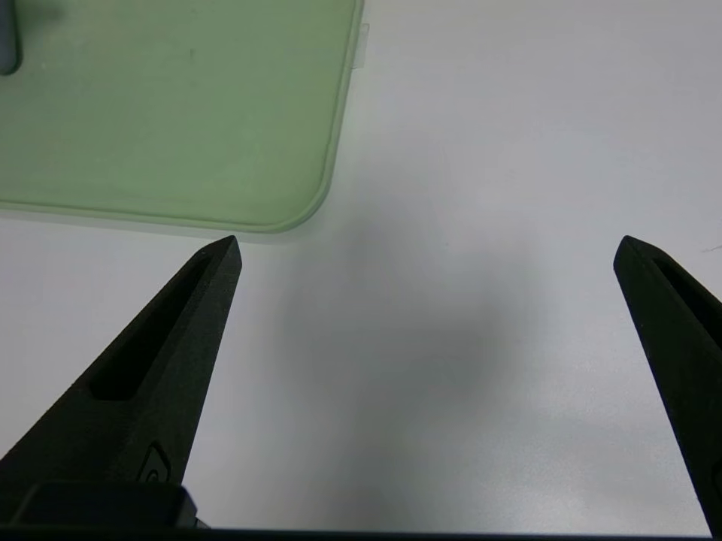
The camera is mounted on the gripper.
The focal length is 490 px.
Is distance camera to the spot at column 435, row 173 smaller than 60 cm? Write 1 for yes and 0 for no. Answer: 1
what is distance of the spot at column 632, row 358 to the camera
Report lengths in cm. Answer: 22.0
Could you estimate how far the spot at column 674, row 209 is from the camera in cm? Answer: 23.2
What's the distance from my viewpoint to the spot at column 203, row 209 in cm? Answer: 28.3
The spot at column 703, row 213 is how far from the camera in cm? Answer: 22.9
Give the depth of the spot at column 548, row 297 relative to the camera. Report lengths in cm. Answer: 23.4
